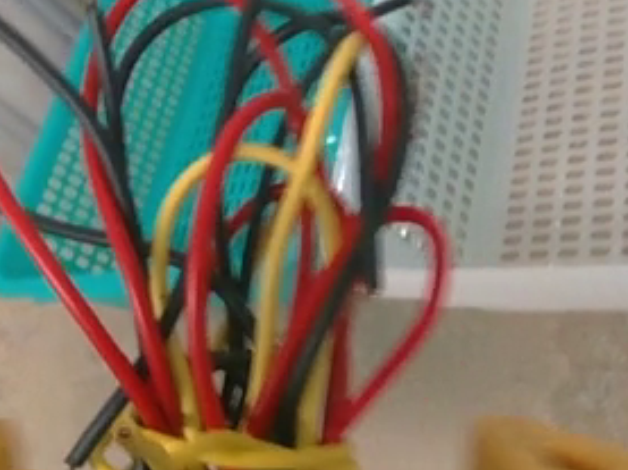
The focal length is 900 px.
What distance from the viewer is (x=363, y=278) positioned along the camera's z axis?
5.62 inches

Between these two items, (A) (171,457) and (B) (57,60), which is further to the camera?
(B) (57,60)

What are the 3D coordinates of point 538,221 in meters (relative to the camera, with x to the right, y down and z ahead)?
(0.120, -0.009, 0.498)

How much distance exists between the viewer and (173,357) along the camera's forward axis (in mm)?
152

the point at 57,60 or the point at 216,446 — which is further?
the point at 57,60

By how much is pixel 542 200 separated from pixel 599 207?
0.103 feet

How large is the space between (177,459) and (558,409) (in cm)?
33.5

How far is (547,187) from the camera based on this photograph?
50.4 centimetres

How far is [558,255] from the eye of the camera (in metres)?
0.481

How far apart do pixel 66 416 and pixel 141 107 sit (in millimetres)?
237

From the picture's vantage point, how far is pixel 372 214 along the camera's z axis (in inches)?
5.57

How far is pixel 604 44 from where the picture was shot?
20.88 inches

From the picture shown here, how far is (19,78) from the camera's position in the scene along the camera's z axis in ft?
2.792

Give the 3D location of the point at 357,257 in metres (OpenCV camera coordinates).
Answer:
(0.006, 0.003, 0.141)

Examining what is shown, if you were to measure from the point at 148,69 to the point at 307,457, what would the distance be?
1.942 ft

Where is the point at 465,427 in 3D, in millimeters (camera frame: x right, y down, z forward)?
(75, 95, 470)

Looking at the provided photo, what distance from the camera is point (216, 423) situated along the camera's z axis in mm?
150

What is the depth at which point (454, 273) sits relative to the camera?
0.388m

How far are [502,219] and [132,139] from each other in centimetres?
30.2

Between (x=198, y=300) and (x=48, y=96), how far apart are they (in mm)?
786
